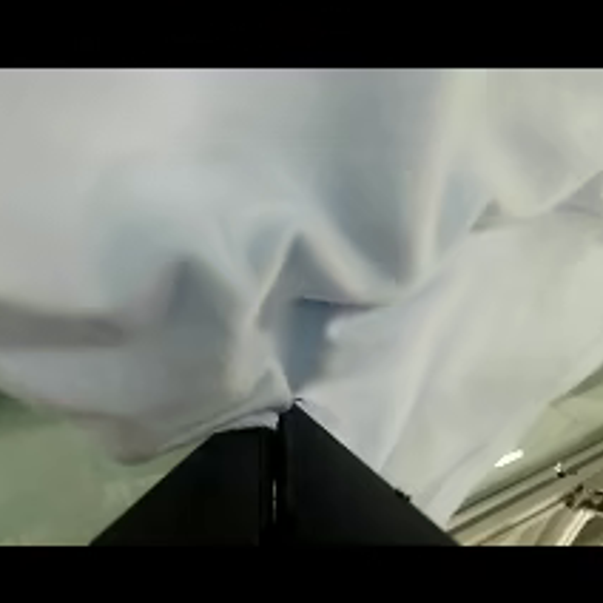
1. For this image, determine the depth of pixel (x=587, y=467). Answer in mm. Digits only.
368
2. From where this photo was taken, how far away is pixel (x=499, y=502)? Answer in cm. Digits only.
33.7
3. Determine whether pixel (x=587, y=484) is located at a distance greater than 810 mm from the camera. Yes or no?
no
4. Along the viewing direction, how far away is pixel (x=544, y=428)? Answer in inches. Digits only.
12.8
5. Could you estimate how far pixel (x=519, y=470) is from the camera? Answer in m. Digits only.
0.340
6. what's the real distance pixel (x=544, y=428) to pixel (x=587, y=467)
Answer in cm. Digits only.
6.3
